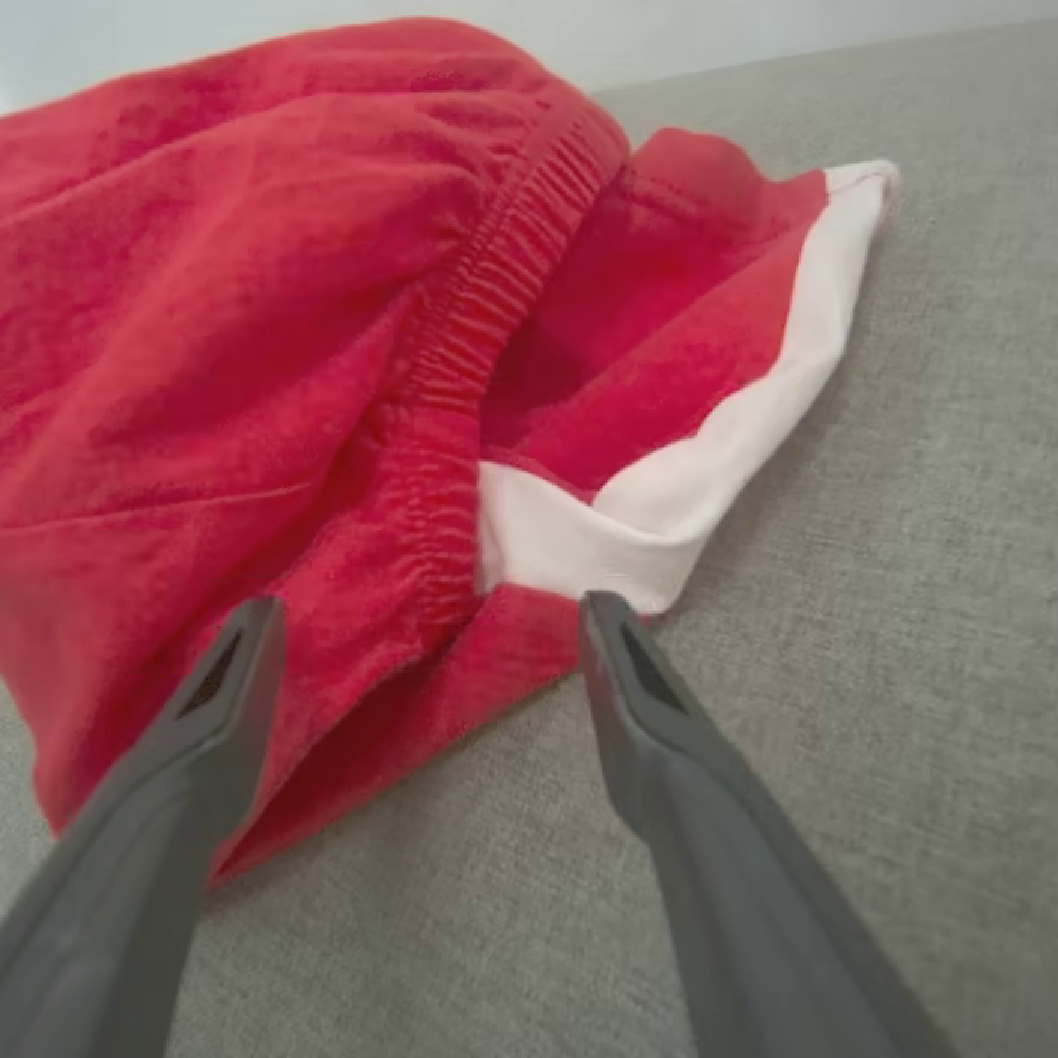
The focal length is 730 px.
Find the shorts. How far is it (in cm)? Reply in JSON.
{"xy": [215, 375], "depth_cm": 12.0}
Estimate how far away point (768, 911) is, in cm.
6.3
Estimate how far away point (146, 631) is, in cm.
11.8
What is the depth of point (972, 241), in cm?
15.8
